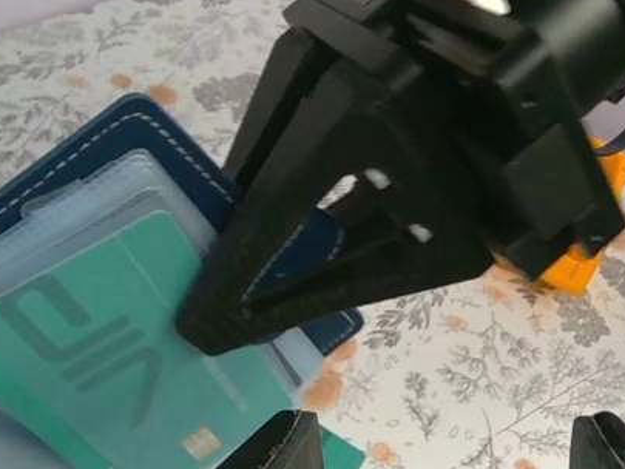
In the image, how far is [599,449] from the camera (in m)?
0.077

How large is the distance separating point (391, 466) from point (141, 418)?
0.973 ft

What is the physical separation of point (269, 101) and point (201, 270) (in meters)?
0.046

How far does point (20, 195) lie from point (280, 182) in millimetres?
55

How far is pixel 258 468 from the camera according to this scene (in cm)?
7.7

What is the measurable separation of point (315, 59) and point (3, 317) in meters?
0.092

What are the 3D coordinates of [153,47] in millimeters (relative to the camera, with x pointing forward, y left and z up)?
(715, 159, 192)

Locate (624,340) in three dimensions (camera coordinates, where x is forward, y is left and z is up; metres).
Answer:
(0.570, -0.281, -0.097)

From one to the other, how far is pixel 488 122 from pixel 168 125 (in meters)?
0.071

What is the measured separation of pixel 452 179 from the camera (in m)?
0.155

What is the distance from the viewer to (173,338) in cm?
18.0

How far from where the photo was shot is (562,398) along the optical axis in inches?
20.10

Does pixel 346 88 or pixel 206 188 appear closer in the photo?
pixel 346 88

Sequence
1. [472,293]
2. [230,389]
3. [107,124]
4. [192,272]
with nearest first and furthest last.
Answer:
[107,124] → [192,272] → [230,389] → [472,293]

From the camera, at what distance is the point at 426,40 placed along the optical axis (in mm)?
148

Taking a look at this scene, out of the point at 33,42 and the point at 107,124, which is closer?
the point at 107,124

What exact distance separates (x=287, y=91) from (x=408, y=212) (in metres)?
0.043

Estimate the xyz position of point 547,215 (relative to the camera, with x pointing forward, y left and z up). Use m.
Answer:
(0.143, -0.052, 0.004)

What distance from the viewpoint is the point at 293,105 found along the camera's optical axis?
17.1cm

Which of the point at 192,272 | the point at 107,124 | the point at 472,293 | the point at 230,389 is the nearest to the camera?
the point at 107,124

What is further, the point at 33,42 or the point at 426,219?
the point at 33,42

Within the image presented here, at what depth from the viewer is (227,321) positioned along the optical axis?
176 millimetres

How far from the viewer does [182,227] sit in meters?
0.167
